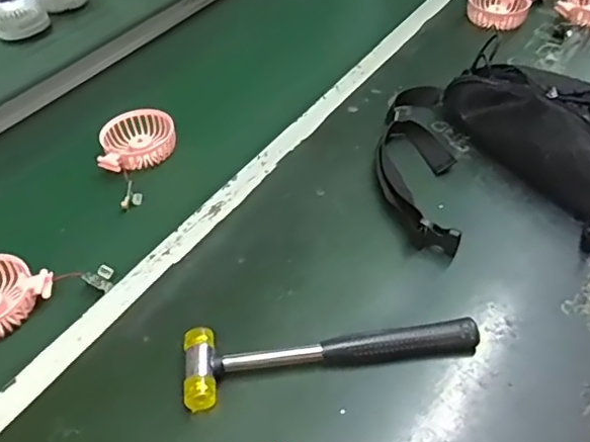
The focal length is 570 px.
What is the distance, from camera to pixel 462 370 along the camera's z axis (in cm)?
46.8

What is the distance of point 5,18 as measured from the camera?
953 millimetres

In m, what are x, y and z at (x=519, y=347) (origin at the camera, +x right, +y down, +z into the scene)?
(0.188, 0.106, 0.477)

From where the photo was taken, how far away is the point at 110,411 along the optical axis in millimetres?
449

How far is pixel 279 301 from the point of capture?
51.4cm

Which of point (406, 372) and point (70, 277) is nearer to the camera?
point (406, 372)

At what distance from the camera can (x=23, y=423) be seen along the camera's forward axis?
44.6 centimetres

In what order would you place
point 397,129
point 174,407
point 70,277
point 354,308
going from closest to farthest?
point 174,407
point 354,308
point 70,277
point 397,129

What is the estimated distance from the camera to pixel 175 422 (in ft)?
1.44

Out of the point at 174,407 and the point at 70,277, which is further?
the point at 70,277

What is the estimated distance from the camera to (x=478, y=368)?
46.7 cm

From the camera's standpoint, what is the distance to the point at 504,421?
43.5 centimetres

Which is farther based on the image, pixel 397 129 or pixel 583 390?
pixel 397 129

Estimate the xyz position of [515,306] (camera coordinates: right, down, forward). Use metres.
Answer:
(0.194, 0.076, 0.500)

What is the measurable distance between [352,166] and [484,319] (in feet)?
0.74

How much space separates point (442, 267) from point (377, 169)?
0.465 ft

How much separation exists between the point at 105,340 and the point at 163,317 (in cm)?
5.2

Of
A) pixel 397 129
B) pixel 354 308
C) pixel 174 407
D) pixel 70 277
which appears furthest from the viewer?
pixel 397 129

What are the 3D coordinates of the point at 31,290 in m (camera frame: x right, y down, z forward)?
(-0.247, 0.065, 0.540)

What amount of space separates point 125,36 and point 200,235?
0.59 m

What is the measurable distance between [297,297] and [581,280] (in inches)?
10.28

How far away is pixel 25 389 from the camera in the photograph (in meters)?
0.47

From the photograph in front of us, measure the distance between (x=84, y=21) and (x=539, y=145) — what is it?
80.5 centimetres
